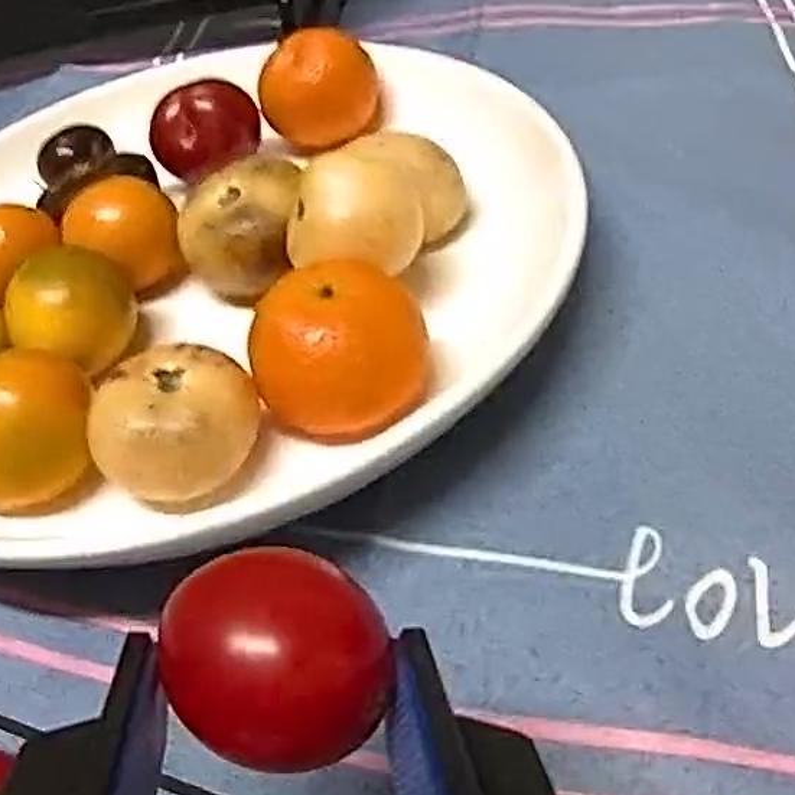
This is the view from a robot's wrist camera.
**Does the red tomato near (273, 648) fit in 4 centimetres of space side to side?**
yes

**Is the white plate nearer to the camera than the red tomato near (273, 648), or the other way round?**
the red tomato

